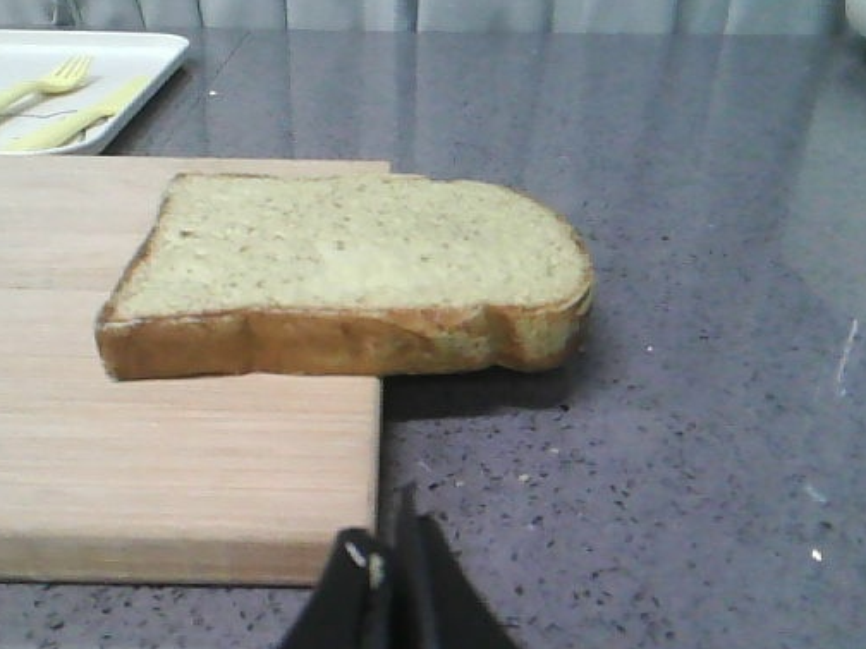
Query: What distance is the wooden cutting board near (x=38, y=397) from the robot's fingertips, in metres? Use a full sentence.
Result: The distance from the fingertips to the wooden cutting board near (x=38, y=397) is 0.144 m.
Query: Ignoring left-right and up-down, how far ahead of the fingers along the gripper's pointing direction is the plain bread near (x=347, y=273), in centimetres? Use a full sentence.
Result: For the fingertips to be even with the plain bread near (x=347, y=273), the arm must advance 14.6 cm.
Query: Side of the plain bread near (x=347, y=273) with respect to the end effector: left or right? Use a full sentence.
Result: Relative to my fingers, the plain bread near (x=347, y=273) is on my left.
